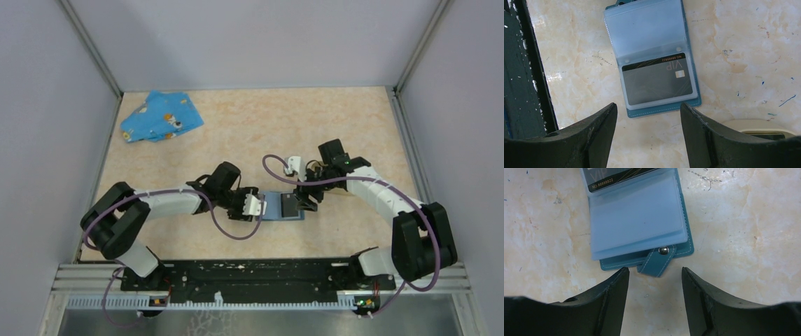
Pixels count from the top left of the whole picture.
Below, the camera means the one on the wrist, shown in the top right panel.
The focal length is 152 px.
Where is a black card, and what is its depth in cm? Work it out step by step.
Position in the image: (658, 82)
Opposite edges: (625, 88), (688, 74)
Apparent size = sqrt((688 - 625)^2 + (88 - 74)^2) = 65 px
True size ≈ 8.5 cm
Depth = focal length * true size / apparent size = 152 * 8.5 / 65 = 19.9 cm
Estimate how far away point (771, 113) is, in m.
0.200
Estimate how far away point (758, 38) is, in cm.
19.3
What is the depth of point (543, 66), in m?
0.230
